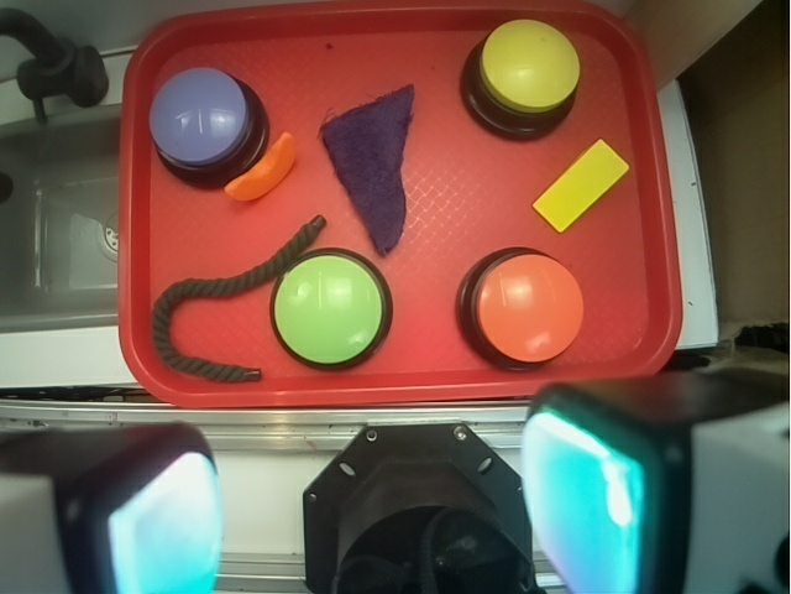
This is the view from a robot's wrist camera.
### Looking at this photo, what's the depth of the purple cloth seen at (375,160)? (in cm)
about 29.9 cm

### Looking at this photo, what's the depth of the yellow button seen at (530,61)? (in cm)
about 27.6 cm

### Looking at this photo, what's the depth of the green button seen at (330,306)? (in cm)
about 25.7 cm

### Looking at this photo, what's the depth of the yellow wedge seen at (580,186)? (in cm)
about 29.8 cm

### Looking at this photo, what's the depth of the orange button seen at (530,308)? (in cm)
about 26.4 cm

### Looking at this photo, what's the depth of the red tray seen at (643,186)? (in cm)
about 30.4 cm

